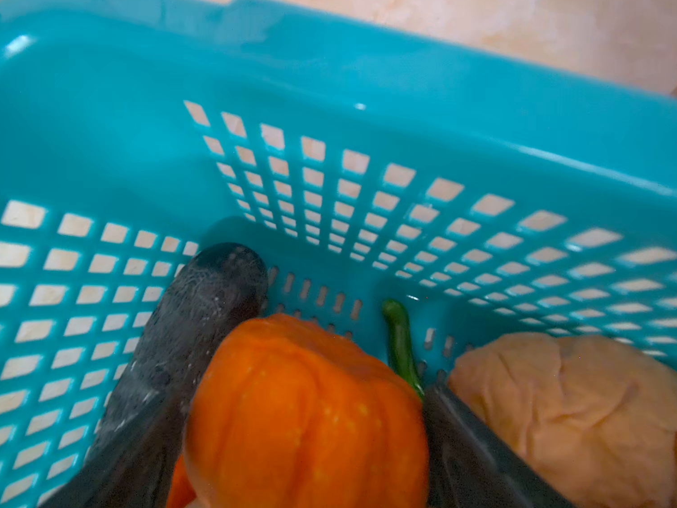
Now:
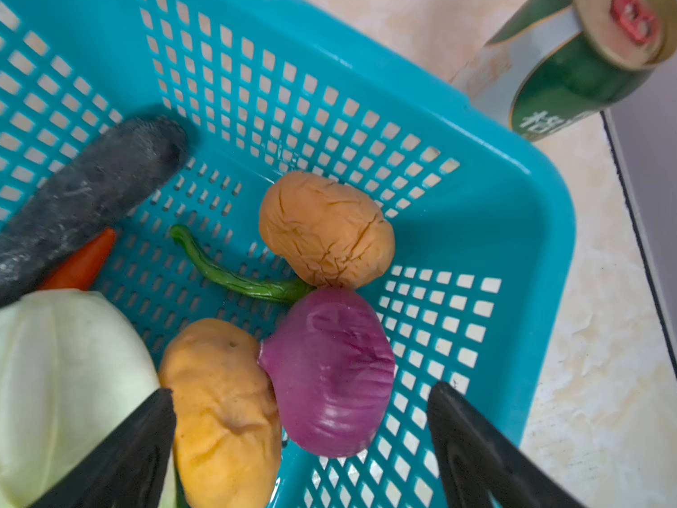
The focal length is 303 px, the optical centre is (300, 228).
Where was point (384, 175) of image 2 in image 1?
[673, 327]
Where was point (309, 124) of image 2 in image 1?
[506, 259]
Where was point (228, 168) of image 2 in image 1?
[339, 283]
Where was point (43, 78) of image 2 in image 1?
[94, 260]
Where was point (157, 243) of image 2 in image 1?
hidden
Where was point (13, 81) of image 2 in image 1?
[55, 287]
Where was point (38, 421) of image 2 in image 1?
out of view
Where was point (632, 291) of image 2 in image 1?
out of view
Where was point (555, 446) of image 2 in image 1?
out of view
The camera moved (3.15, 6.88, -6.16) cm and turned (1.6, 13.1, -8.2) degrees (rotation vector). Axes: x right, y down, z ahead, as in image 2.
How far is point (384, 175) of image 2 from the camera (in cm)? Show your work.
Match in image 1: (673, 327)
Lens distortion: small
Without the rotation = (673, 327) rotated by (-1.6, -13.1, 8.2) degrees = (524, 354)
Disparity in y = 354 - 175 = 179 px
Pixels from centre = 354 - 228 = 126 px
Depth = (focal length · move down - pixels from centre · move ahead) / disparity = (303 · 6.88 - 126 · (-6.16)) / 179 = (2084.64 - (-776.16)) / 179 = 2860.8 / 179 = 16.0 cm
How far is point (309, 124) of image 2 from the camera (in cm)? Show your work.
Match in image 1: (506, 259)
Lens distortion: small
Without the rotation = (506, 259) rotated by (-1.6, -13.1, 8.2) degrees = (412, 285)
Disparity in y = 285 - 124 = 161 px
Pixels from centre = 285 - 228 = 57 px
Depth = (focal length · move down - pixels from centre · move ahead) / disparity = (303 · 6.88 - 57 · (-6.16)) / 161 = (2084.64 - (-351.12)) / 161 = 2435.76 / 161 = 15.1 cm
